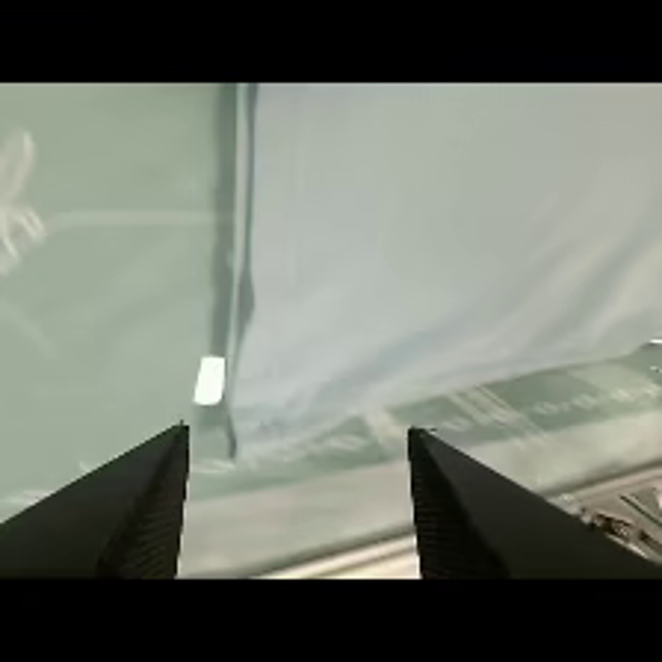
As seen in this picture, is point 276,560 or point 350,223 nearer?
point 350,223

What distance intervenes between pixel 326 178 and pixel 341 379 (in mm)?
93

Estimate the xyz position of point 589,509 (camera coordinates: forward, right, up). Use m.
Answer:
(0.457, 0.181, -0.108)

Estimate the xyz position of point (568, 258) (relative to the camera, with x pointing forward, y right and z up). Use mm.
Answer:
(357, 131, 42)

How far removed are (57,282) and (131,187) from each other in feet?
0.128

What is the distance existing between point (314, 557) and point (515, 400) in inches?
5.43

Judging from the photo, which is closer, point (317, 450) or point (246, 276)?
point (246, 276)

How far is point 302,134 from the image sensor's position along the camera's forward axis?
251 millimetres

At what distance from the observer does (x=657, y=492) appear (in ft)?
1.576

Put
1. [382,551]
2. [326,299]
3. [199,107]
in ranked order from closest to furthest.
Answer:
[199,107] → [326,299] → [382,551]

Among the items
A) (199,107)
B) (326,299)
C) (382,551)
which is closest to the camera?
(199,107)

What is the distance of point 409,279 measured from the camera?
30.8cm

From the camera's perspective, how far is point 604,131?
328 mm

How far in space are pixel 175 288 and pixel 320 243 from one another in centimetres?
6.0

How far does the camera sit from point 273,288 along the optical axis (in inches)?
10.77

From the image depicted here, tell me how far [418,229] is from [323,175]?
0.180 ft

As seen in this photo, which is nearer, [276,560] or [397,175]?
[397,175]

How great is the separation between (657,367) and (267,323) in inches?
11.49

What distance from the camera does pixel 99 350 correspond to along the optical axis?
9.77 inches

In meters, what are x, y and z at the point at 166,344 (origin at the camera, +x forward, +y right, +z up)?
(0.261, -0.052, -0.001)

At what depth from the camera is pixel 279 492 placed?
32.8 cm

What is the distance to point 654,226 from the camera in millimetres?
381

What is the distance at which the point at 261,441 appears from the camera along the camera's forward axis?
1.006 ft
